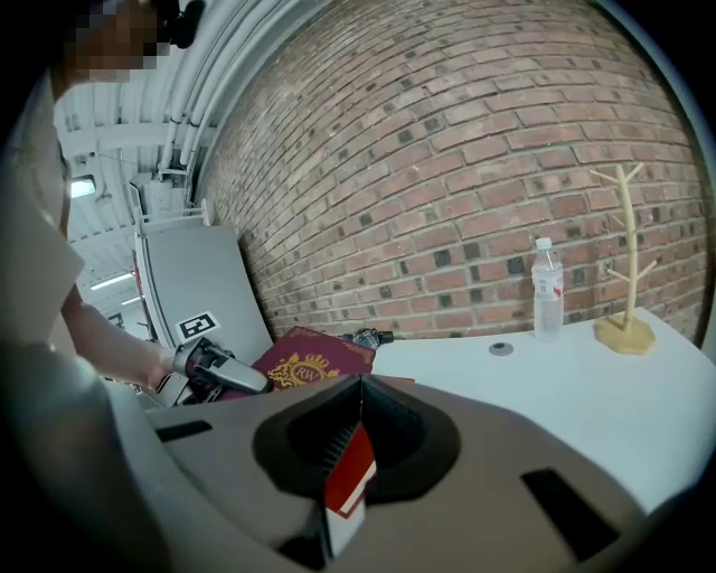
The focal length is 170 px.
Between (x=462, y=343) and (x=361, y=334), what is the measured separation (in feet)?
1.024

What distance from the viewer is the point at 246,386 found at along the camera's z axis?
0.159 meters

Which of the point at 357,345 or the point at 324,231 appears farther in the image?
the point at 324,231

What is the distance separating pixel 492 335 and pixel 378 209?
1.597 ft

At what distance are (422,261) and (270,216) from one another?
73.7 centimetres

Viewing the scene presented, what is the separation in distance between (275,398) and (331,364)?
0.501 feet

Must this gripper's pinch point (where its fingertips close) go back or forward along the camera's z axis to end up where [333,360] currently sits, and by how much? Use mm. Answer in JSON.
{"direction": "forward", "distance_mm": 113}

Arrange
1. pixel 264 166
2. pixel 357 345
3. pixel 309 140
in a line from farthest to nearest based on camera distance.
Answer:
pixel 264 166 → pixel 309 140 → pixel 357 345

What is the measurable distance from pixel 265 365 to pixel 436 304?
1.442ft

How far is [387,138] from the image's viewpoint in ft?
1.251

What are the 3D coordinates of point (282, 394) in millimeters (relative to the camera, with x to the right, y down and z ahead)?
(-40, 52, 74)

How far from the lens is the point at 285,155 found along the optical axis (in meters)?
0.577

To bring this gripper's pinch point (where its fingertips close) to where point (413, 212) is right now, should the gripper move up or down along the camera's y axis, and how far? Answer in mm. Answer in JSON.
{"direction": "up", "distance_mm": 269}

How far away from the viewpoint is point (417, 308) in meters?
0.496

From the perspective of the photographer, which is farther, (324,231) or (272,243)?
(272,243)

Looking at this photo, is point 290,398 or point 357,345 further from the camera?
point 357,345

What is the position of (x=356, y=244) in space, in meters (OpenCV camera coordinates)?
(-0.015, -0.155, 0.540)

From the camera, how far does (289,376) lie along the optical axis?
192mm

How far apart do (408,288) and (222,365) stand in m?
0.466

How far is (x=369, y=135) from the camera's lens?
1.315ft

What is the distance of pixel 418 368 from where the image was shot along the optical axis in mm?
380

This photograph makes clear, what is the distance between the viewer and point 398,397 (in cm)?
7.4

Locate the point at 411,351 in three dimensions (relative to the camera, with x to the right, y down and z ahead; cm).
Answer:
(14.4, 17.2, 45.9)

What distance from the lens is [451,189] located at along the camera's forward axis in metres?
0.354

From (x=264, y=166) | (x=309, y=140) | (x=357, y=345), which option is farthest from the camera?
(x=264, y=166)

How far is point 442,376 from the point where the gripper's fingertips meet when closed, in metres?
0.314

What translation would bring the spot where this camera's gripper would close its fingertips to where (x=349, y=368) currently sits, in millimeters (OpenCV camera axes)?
(-8, 48, 104)
